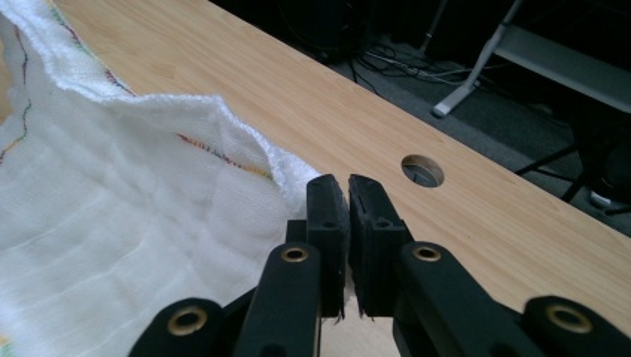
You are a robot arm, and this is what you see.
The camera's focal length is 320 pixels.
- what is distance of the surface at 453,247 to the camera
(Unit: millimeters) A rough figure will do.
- 297 mm.
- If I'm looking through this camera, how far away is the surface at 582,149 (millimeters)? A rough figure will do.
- 949 mm.
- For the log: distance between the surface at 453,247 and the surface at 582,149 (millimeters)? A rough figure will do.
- 943 mm.
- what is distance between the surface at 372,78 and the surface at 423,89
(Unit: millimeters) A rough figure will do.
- 293 mm.
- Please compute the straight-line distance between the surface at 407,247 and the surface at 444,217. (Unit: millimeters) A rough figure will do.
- 271 mm.
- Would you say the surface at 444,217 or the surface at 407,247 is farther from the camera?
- The surface at 444,217.
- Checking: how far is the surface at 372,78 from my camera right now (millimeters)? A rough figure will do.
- 1799 mm.
